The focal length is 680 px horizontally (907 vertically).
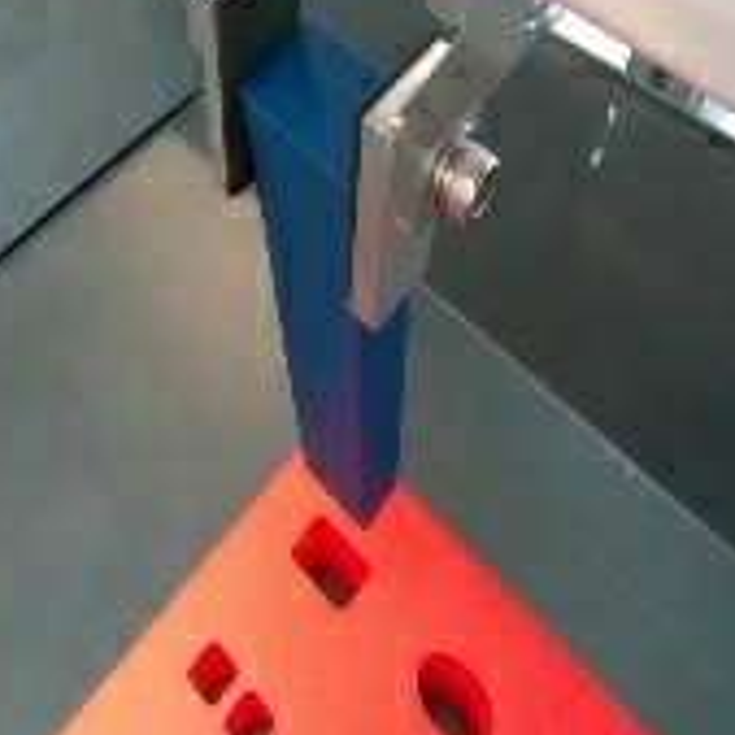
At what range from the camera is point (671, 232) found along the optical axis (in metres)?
0.35

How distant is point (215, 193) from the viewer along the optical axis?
519mm

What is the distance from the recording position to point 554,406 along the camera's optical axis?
45.2 centimetres

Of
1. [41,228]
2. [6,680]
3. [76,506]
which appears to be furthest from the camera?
[41,228]

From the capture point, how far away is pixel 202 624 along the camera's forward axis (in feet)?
1.06

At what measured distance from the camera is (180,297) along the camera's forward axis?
0.47m

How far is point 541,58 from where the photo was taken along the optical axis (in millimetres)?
352

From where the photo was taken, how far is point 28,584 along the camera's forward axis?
372 mm

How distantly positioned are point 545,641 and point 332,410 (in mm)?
181

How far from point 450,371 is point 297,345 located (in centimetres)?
27.5

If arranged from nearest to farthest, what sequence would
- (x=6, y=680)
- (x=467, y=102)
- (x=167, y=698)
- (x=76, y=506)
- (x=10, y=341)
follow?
(x=467, y=102) → (x=167, y=698) → (x=6, y=680) → (x=76, y=506) → (x=10, y=341)

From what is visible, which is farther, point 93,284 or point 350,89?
point 93,284

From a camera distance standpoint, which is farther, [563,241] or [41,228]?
[41,228]

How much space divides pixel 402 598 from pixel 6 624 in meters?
0.22

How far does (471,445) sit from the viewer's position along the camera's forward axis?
1.429 ft

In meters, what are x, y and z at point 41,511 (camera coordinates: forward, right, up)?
(0.393, -0.199, -0.066)

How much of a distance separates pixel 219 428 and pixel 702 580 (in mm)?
288

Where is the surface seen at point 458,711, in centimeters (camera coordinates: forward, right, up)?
(34.9, 4.5, -12.9)

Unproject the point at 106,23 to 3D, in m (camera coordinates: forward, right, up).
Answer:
(0.523, -0.211, 0.209)

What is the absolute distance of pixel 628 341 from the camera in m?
0.40

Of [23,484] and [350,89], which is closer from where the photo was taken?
[350,89]

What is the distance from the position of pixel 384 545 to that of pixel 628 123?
0.19 m

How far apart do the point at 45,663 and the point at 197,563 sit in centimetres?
9.2
